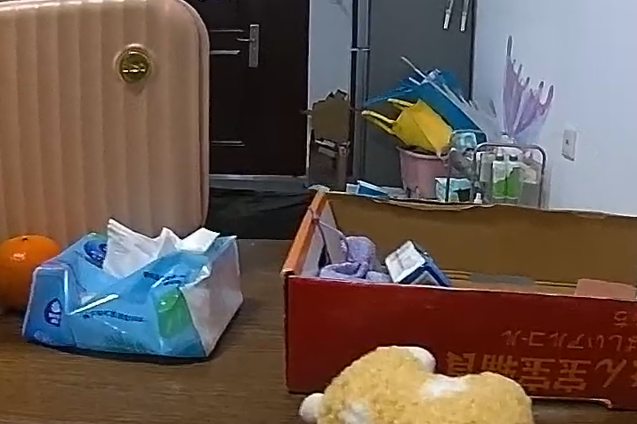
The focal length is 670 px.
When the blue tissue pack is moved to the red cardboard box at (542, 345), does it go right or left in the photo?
right
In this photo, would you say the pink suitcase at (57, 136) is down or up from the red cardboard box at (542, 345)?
up
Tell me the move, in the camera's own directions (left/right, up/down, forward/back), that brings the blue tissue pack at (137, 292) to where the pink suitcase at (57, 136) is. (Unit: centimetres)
9 to the left, 12 up, 9 forward
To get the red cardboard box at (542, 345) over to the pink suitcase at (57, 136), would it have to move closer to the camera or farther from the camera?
farther
